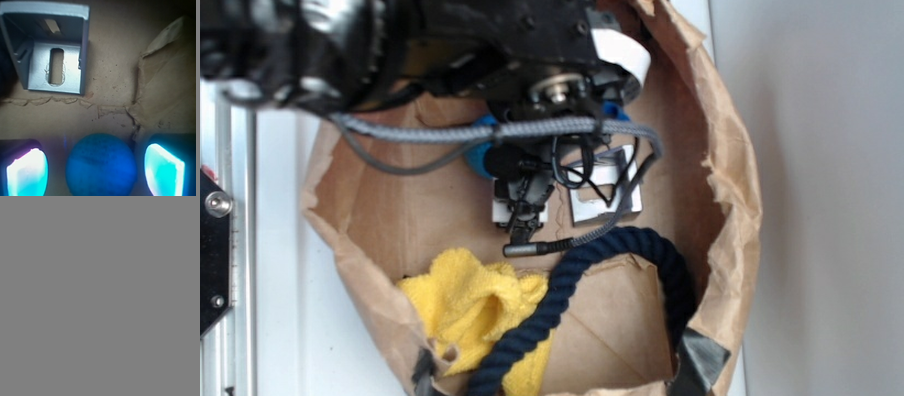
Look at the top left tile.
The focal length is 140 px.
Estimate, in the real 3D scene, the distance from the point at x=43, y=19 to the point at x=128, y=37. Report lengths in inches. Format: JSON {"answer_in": 2.4}
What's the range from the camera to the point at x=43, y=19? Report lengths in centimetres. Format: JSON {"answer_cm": 6.4}
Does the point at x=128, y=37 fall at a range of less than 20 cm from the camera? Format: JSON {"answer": true}
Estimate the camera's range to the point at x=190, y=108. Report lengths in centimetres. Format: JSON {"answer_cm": 9.9}
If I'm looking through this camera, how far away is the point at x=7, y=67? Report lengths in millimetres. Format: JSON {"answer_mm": 88}
